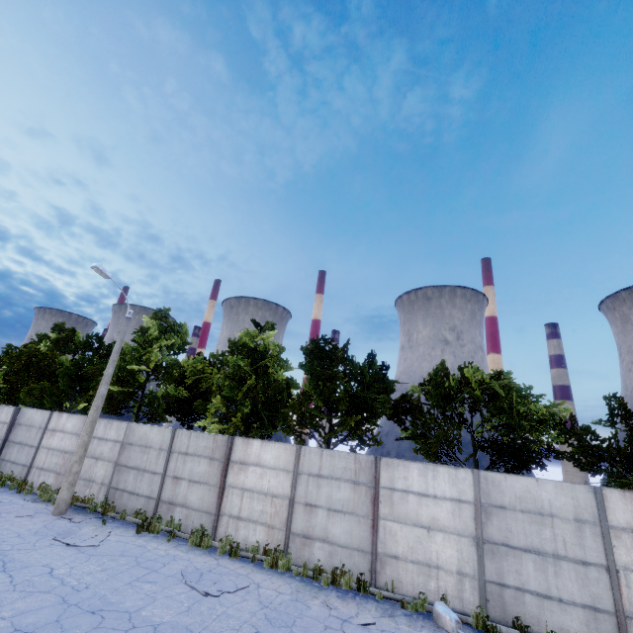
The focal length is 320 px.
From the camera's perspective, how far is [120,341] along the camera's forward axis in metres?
15.3

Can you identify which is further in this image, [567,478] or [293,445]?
[567,478]

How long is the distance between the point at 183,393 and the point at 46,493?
25.6 ft

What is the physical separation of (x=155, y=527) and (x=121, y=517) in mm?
2251

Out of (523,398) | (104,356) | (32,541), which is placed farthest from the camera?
(104,356)

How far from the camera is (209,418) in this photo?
16688 millimetres

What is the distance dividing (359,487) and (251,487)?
4231mm

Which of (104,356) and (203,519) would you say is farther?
(104,356)

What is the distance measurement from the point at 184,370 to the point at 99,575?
1109 centimetres

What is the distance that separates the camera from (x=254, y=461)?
12.5 m

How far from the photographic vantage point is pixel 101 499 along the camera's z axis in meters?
14.4

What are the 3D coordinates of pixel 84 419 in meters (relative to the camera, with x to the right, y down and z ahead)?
(-12.16, 5.42, 16.59)

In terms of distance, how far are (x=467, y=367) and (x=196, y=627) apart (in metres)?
13.5

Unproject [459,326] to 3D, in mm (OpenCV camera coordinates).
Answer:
(35081, 2549, 77688)

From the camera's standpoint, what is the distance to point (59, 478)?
51.5ft

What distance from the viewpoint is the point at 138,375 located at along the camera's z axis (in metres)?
20.7

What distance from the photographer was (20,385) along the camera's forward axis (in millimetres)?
24109

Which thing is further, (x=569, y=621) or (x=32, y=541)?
(x=32, y=541)

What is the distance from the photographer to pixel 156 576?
28.9ft

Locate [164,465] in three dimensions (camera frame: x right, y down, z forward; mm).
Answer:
(-6573, 6445, 13703)

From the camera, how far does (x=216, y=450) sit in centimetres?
1312

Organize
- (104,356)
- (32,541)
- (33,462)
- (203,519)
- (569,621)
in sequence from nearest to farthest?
(569,621) → (32,541) → (203,519) → (33,462) → (104,356)

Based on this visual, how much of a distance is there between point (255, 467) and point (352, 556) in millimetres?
4552
